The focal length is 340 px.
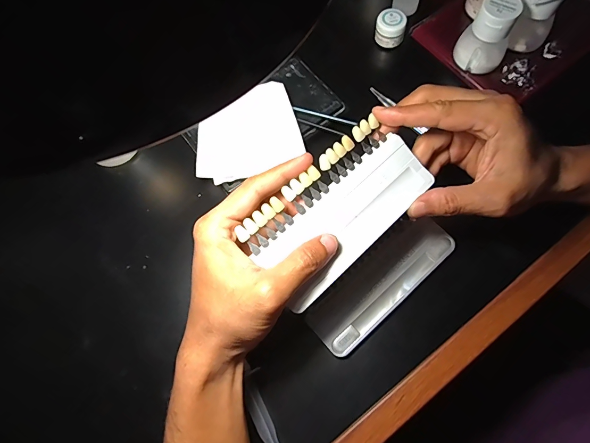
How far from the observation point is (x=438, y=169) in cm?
29.0

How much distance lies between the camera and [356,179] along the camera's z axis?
0.857 ft

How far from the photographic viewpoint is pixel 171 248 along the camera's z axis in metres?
0.348

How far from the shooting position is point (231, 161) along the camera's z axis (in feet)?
1.131

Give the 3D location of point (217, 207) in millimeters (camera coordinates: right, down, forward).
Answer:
(-54, -9, 241)

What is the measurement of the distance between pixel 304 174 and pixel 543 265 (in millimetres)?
234

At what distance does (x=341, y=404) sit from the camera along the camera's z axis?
0.537 metres

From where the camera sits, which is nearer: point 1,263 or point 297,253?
point 297,253

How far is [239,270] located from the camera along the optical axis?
0.227 metres

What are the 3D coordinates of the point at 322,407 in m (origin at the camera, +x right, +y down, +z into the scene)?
(0.043, 0.287, 0.530)

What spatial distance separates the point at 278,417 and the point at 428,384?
0.302 metres

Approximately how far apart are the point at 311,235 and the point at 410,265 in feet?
0.382

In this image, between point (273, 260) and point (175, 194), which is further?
point (175, 194)

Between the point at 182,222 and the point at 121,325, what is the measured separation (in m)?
0.110

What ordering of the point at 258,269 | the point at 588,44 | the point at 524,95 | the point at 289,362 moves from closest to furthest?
the point at 258,269 → the point at 524,95 → the point at 588,44 → the point at 289,362

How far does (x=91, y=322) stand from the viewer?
32.7 centimetres

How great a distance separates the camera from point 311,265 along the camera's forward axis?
0.227 m

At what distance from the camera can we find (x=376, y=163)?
265 mm

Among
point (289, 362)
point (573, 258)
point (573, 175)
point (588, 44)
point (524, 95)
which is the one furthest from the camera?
point (289, 362)

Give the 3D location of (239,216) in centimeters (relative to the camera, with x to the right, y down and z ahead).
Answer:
(-3.8, -0.3, 23.9)

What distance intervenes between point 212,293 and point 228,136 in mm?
184

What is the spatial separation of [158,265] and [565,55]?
534 mm

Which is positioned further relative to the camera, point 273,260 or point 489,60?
point 489,60
